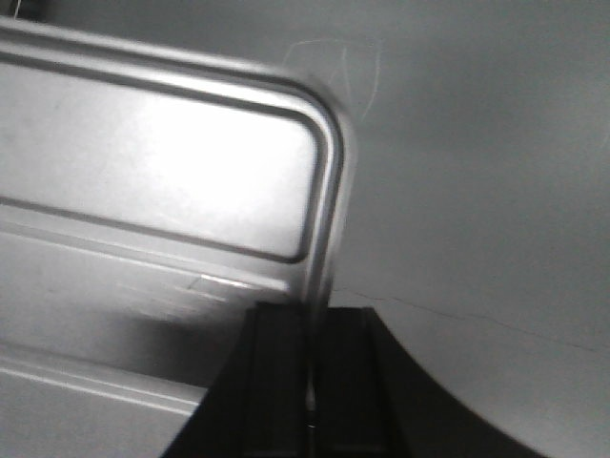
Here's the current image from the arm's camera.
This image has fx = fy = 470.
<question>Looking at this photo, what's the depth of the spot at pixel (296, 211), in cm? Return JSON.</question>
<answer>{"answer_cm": 10.2}</answer>
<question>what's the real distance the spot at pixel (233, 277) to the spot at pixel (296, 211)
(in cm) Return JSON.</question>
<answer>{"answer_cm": 2.0}</answer>
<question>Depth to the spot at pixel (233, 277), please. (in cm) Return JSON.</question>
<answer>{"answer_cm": 10.4}</answer>
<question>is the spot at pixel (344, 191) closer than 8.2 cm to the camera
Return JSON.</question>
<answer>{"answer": false}</answer>
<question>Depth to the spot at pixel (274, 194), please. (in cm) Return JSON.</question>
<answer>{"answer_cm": 10.0}</answer>
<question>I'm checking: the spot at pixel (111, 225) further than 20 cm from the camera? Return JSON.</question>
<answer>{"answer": false}</answer>
